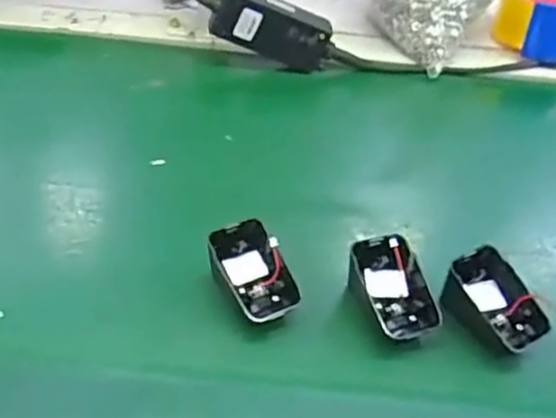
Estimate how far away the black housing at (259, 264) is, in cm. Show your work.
Opposite edges: (231, 225), (273, 321)
Real size ≈ 6.9 cm
Size in pixels = √((273 - 231)² + (321 - 225)²) = 105 px
Focal length ≈ 660 px
Depth = focal length · real size / size in pixels = 660 · 6.9 / 105 = 43.4 cm
